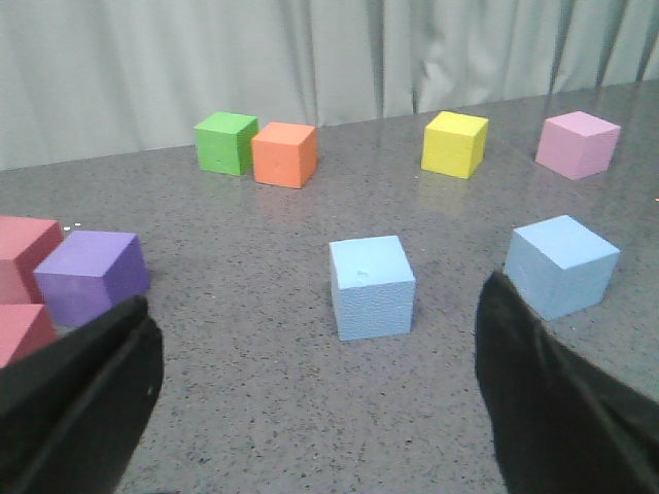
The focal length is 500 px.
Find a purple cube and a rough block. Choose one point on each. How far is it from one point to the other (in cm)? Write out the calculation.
Purple cube: pixel (90, 276), depth ≈ 40.2 cm
Rough block: pixel (372, 286), depth ≈ 38.7 cm
Gap in the image plane ≈ 22.2 cm
Depth gap = 40.2 − 38.7 = 1.5 cm
Distance = √(gap in the image plane² + depth gap²) = √(22.2² + 1.5²) = 22.3 cm
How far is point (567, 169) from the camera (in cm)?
63.2
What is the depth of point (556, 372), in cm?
7.8
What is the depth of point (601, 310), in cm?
43.9
